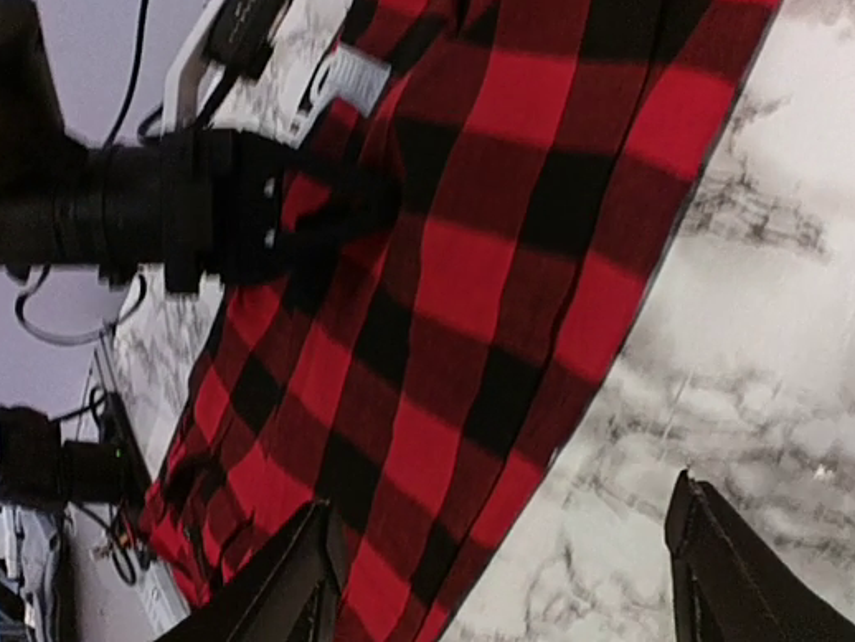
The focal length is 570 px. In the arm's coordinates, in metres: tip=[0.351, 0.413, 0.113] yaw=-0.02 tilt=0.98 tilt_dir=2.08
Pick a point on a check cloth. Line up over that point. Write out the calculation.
Check cloth: at (568, 7)
Going straight down, the gripper lands at: (674, 481)
Gap right in the image ~ -0.015 m
Gap up in the image ~ 0.183 m
Image right, in the arm's axes = (cos(yaw), sin(yaw)) = (cos(-0.02), sin(-0.02)) = (1.000, -0.020)
Image up, in the arm's axes = (-sin(yaw), cos(yaw)) = (0.020, 1.000)
Move = gap right * image right + gap up * image up = -0.015 * (1.000, -0.020) + 0.183 * (0.020, 1.000) = (-0.011, 0.183) m
New position = tip + move = (0.351, 0.413) + (-0.011, 0.183) = (0.340, 0.596) m
Length of the move = sqrt((-0.011)**2 + 0.183**2) = 0.183 m
Lined up before moving (within 0.02 m)? 0.183 >= 0.02, so no
